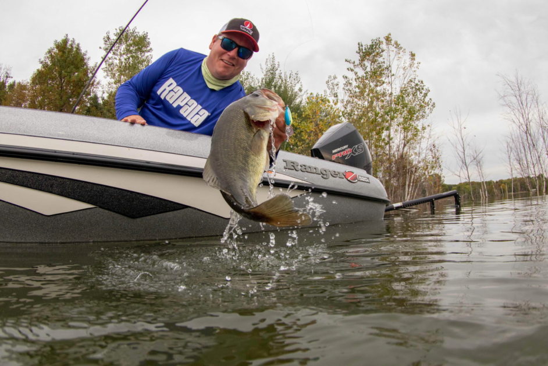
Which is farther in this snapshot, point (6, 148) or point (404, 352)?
point (6, 148)

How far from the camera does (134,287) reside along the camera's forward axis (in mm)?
1643

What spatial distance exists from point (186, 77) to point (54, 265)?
7.33ft

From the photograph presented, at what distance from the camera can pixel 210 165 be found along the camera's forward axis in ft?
6.11

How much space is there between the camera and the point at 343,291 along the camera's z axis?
5.02 ft

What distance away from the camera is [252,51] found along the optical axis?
3680 mm

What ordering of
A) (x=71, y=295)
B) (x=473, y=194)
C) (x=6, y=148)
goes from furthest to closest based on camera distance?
(x=473, y=194) > (x=6, y=148) > (x=71, y=295)

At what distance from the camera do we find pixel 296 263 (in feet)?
7.25

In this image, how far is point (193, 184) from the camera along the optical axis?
11.4 feet

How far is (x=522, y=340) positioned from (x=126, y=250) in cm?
251

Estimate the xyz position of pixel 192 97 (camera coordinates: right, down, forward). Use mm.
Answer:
(-797, -837, 3789)

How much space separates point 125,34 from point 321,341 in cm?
1942

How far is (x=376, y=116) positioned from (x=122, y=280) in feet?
43.6

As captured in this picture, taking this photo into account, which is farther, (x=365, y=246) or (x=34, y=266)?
(x=365, y=246)

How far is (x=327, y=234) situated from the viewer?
4.00 metres

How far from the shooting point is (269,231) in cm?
416

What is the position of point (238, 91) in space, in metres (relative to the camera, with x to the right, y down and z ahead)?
(-0.37, -0.93, 3.98)

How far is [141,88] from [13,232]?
167 cm

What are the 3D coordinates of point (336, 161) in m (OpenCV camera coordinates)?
(0.86, -0.29, 5.37)

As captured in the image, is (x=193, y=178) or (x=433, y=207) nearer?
(x=193, y=178)

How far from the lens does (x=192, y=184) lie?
137 inches

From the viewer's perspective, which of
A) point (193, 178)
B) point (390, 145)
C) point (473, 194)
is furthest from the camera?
point (473, 194)

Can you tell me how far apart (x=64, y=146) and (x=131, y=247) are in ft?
3.06
